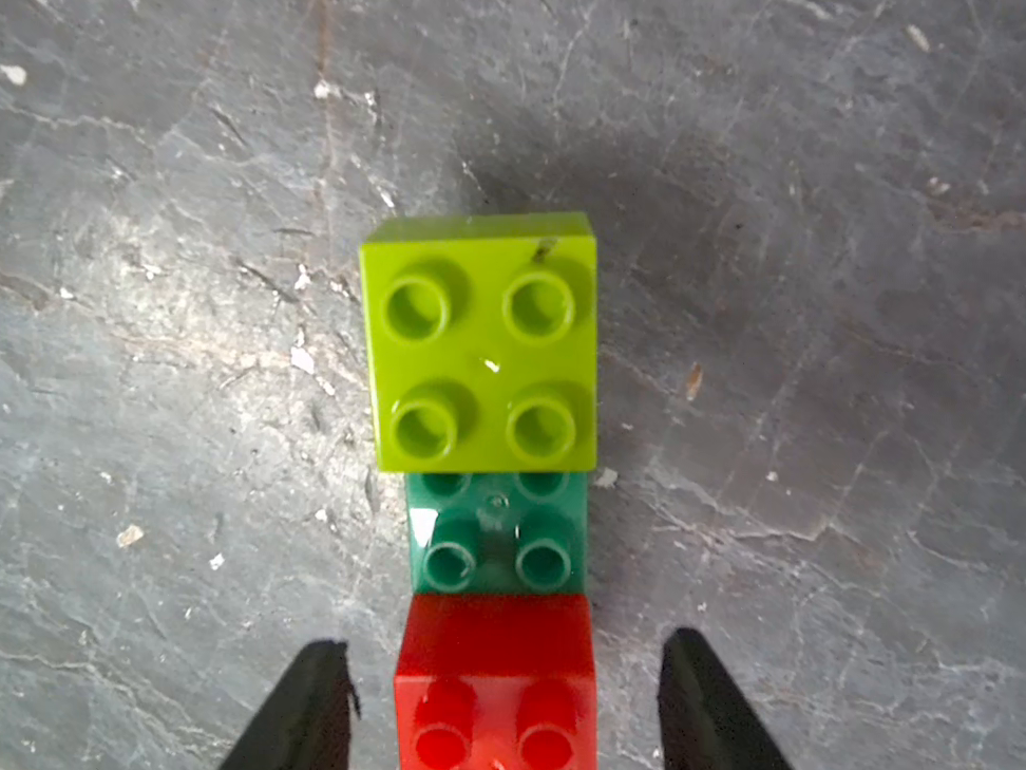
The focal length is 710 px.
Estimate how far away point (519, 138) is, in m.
0.128
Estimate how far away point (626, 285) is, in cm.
13.3
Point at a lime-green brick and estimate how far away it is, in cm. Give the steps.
Pixel: (480, 290)
Edge pixels: (367, 342), (595, 342)
Size in the image = 595 - 367 = 228 px
Actual size ≈ 3.1 cm
Depth = focal length * actual size / size in the image = 710 * 3.1 / 228 = 9.7 cm
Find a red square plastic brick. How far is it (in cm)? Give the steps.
Pixel: (494, 681)
Edge pixels: (398, 730), (595, 730)
Size in the image = 595 - 398 = 197 px
Actual size ≈ 3.0 cm
Depth = focal length * actual size / size in the image = 710 * 3.0 / 197 = 10.8 cm
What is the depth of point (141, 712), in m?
0.160
